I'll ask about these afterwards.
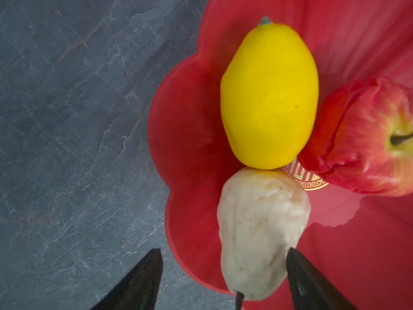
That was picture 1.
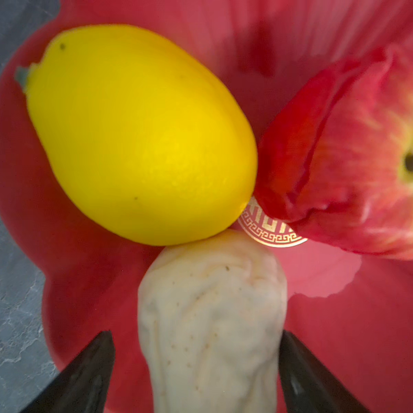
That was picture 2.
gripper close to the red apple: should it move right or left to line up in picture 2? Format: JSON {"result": "right"}
